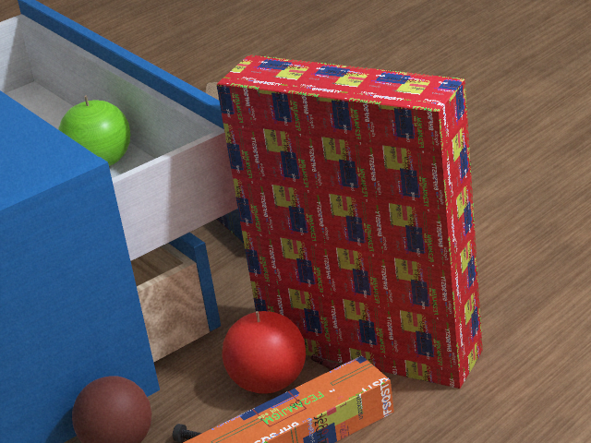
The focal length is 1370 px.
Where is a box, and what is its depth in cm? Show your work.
Location: (358, 210)
Opposite edges: (241, 228), (472, 213)
Span in the image = √((472 − 241)² + (228 − 213)²) = 231 px
Physical span ≈ 20.4 cm
Depth = focal length × physical span / span in the image = 1370 × 20.4 / 231 = 121.0 cm
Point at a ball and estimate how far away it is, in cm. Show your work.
Location: (112, 412)
Opposite edges: (73, 409), (150, 409)
Span in the image = 150 − 73 = 77 px
Physical span ≈ 6.4 cm
Depth = focal length × physical span / span in the image = 1370 × 6.4 / 77 = 113.9 cm
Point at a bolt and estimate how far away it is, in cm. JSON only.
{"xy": [183, 433], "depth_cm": 116.4}
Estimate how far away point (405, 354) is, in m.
1.191
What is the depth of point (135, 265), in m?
1.338
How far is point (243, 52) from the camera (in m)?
1.814
